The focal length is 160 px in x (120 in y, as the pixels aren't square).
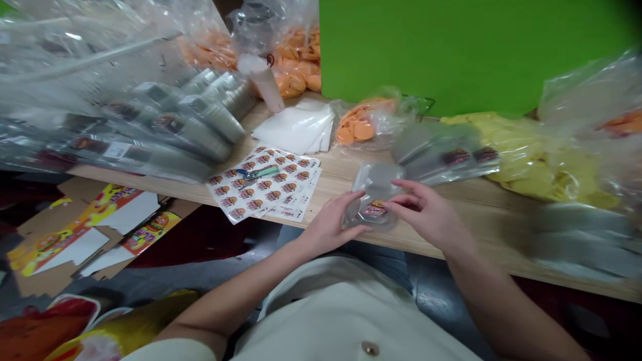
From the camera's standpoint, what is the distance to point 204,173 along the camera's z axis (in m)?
0.433

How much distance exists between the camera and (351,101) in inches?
20.82

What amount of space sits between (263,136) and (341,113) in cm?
25.8

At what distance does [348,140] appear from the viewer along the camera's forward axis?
45.7cm

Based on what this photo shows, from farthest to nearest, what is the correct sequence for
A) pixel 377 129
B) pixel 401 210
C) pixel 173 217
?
1. pixel 173 217
2. pixel 377 129
3. pixel 401 210

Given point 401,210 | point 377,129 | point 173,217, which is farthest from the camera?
point 173,217

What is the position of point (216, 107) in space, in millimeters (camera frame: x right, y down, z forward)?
(-257, -239, 401)

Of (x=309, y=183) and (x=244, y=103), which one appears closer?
(x=309, y=183)

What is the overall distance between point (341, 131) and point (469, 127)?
0.303m

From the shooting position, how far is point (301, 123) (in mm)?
500

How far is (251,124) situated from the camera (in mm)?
543

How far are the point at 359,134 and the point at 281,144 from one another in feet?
0.759

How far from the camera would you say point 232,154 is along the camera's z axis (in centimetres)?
48.0

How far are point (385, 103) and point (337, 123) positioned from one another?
0.483 feet

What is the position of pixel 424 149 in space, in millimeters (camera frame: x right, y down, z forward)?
(234, -91, 358)

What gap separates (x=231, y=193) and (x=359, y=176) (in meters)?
0.326

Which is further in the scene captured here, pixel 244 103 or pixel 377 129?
pixel 244 103

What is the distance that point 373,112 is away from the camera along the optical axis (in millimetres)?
391

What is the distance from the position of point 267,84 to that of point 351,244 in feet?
2.103

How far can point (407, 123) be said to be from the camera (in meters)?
0.436

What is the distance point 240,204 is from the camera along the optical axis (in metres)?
0.402

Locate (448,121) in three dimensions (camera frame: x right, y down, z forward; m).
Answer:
(0.383, -0.235, 0.477)
